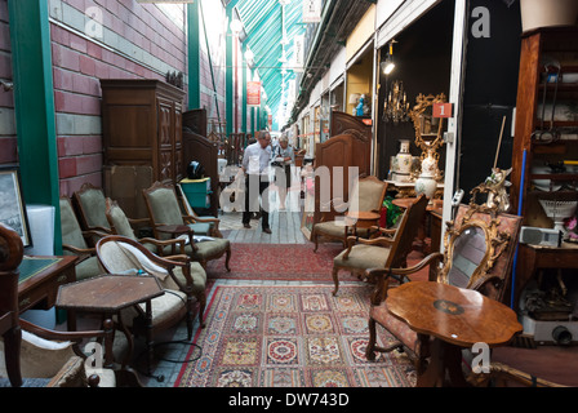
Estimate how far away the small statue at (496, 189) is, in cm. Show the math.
Edge pixels: (501, 169), (499, 210)
True size ≈ 31.9 cm
Apparent size = √((501 - 499)² + (210 - 169)²) = 41 px
Focal length ≈ 420 px
Distance from the camera = focal length · true size / apparent size = 420 · 31.9 / 41 = 326.8 cm
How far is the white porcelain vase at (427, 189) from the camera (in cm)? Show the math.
Edge pixels: (430, 176), (430, 200)
True size ≈ 32.2 cm
Apparent size = 200 - 176 = 24 px
Distance from the camera = focal length · true size / apparent size = 420 · 32.2 / 24 = 563.5 cm
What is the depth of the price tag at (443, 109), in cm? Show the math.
Edge pixels: (432, 110), (452, 110)
True size ≈ 18.8 cm
Apparent size = 452 - 432 = 20 px
Distance from the camera = focal length · true size / apparent size = 420 · 18.8 / 20 = 394.8 cm
